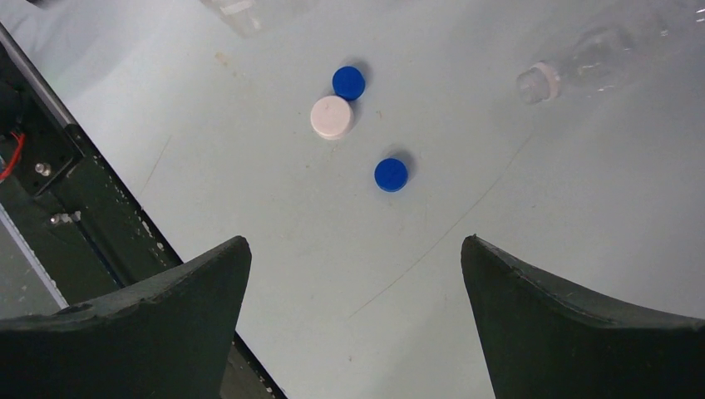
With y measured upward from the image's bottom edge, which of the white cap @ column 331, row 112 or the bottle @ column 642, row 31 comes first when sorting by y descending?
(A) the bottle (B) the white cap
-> A
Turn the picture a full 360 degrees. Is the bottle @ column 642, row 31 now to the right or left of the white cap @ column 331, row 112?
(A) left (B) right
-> B
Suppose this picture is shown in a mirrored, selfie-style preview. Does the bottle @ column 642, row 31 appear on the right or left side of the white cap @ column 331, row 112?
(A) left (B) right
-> A
